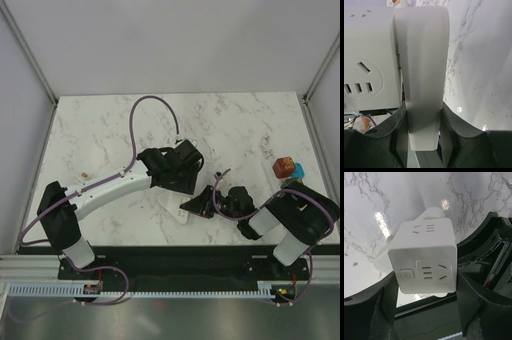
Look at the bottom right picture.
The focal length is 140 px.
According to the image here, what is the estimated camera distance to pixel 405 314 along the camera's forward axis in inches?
13.70

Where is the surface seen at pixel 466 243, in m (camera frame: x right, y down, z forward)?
(0.057, -0.018, 0.203)

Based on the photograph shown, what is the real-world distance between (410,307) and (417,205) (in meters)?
0.241

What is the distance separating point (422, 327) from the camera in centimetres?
36.5

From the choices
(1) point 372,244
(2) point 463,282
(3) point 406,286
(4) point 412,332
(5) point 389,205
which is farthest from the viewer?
(4) point 412,332

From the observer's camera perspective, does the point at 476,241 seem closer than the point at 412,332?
Yes

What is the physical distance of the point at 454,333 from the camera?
386 millimetres

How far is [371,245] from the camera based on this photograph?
269 mm

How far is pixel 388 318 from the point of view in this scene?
107 mm

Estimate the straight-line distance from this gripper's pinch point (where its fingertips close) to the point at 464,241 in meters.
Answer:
0.093

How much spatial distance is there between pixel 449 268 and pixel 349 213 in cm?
21.6

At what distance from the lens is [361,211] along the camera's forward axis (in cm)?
24.4

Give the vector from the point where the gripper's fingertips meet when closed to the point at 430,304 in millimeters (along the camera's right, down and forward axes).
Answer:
(8, 104, 197)

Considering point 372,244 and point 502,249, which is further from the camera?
point 372,244

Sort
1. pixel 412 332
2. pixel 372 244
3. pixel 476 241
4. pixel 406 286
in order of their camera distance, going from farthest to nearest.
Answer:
pixel 412 332
pixel 372 244
pixel 476 241
pixel 406 286

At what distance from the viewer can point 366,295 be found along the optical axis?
0.084m

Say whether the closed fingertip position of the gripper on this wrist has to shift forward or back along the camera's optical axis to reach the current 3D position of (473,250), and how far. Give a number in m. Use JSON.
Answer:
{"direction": "forward", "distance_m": 0.059}

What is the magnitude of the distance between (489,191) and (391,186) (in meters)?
0.178

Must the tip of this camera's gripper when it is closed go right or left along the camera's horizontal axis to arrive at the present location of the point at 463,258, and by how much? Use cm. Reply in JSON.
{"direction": "right", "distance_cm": 4.6}

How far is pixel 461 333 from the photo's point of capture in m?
0.391

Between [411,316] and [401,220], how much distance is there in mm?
239

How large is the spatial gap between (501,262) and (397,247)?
112 mm

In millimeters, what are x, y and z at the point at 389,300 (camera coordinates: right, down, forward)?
(-31, 36, 110)

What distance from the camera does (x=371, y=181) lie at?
227 millimetres

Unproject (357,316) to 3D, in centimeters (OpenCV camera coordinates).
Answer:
(-3.2, 2.7, 6.1)

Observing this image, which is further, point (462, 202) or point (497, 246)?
point (462, 202)
